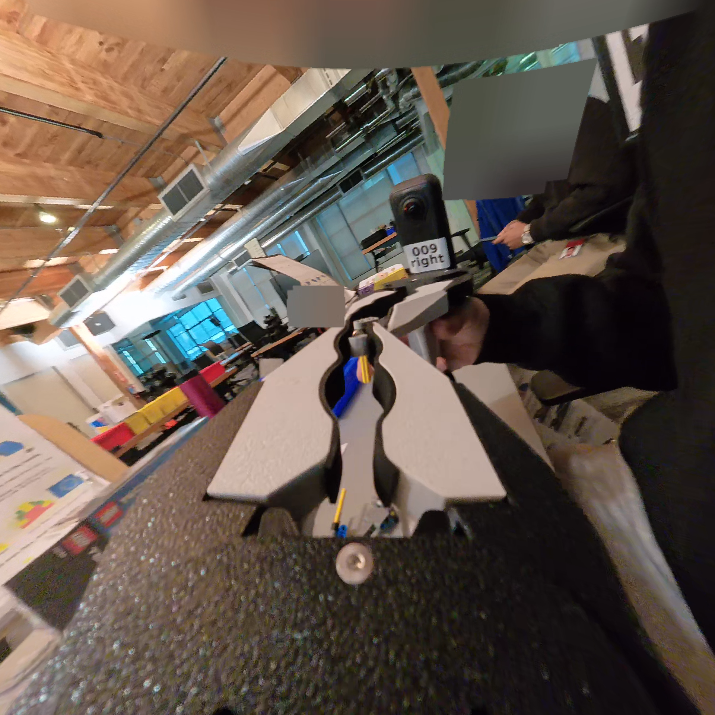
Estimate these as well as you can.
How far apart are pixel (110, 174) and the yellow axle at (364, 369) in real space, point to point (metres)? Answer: about 5.227 m
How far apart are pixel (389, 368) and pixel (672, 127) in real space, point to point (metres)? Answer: about 0.192 m
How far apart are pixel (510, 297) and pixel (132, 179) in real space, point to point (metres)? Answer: about 5.276 m
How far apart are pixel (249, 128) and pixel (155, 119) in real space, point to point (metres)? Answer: about 0.901 m
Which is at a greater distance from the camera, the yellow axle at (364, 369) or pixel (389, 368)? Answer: the yellow axle at (364, 369)
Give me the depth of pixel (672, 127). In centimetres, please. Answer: about 14.8 cm
